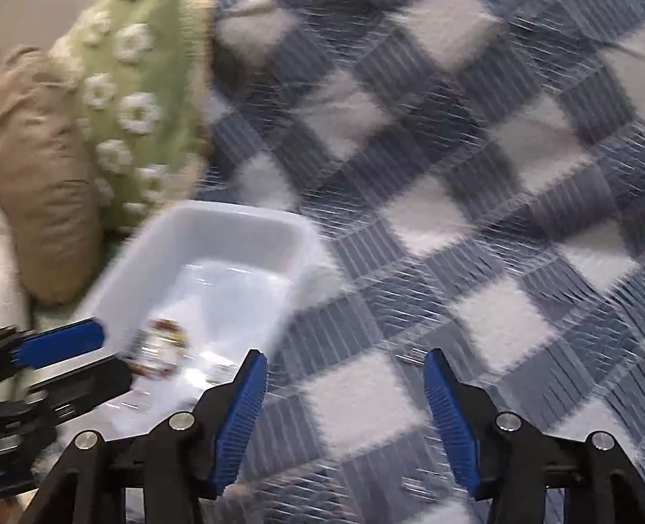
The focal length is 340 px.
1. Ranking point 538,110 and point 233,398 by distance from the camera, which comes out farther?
point 538,110
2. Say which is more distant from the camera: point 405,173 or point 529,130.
point 405,173
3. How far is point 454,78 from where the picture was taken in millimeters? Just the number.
264
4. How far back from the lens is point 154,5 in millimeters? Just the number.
262
